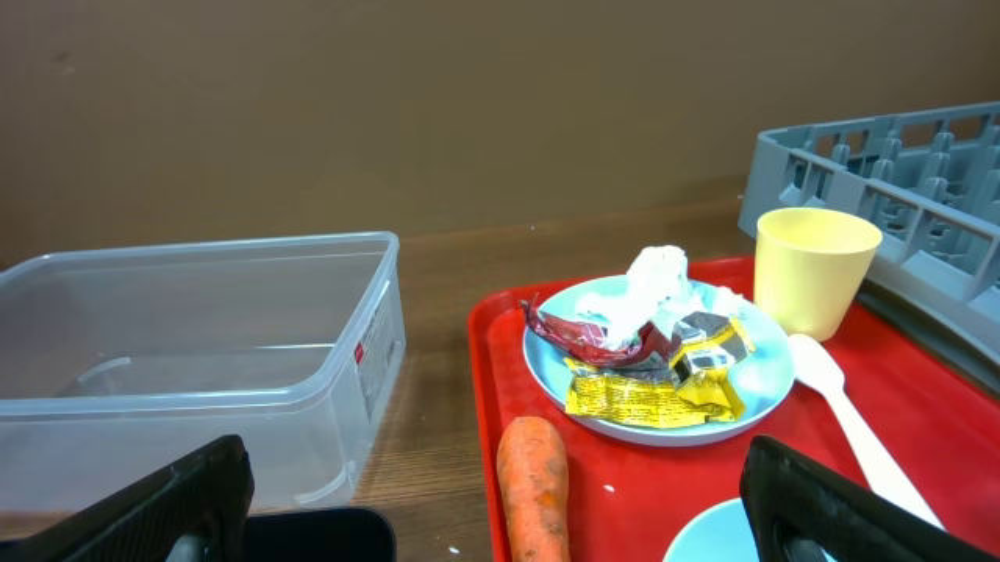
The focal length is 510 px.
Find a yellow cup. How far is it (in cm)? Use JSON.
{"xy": [810, 289], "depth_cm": 34.3}
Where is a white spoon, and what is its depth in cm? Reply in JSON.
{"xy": [817, 372], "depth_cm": 32.7}
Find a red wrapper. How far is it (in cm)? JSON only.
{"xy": [574, 336], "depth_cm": 35.4}
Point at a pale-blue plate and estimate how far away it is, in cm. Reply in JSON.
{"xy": [761, 375], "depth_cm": 32.9}
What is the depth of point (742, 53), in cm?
56.4
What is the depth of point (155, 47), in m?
0.492
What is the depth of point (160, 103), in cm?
51.6
